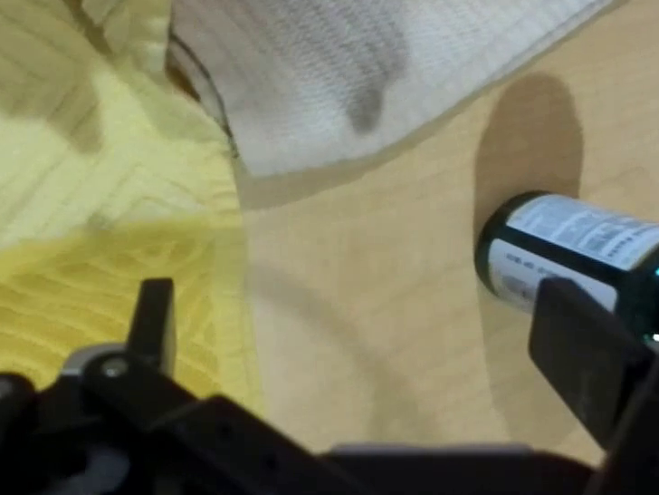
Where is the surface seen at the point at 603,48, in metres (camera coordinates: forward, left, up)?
(0.289, -0.110, 0.081)

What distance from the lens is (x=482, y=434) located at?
0.322 meters

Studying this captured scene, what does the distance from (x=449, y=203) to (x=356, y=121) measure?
72mm

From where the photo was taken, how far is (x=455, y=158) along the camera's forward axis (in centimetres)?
27.6

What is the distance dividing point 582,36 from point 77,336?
229mm

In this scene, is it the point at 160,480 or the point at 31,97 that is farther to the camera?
the point at 31,97

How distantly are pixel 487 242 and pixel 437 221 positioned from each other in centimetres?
2.2

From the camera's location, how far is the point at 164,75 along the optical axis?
196 millimetres

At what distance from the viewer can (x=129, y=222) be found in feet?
0.720

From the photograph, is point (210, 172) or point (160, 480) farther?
point (210, 172)

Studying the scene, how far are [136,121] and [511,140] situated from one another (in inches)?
6.06

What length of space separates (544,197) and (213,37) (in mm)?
152

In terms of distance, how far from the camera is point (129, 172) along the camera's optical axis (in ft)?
0.711

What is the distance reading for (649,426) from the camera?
3.98 inches

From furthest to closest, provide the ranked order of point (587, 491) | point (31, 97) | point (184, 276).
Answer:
point (184, 276) > point (31, 97) > point (587, 491)

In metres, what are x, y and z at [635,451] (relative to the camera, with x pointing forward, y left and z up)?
(0.095, -0.040, -0.027)

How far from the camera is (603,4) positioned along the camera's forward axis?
0.887 ft

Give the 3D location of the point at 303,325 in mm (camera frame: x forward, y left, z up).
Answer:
(270, 11, -32)

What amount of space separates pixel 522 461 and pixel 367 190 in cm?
17.2

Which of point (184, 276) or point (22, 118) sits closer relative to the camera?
point (22, 118)

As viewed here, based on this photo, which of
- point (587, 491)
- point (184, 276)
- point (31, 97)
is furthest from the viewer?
point (184, 276)

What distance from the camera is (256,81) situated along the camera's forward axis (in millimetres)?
207

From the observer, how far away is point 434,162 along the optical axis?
273 millimetres
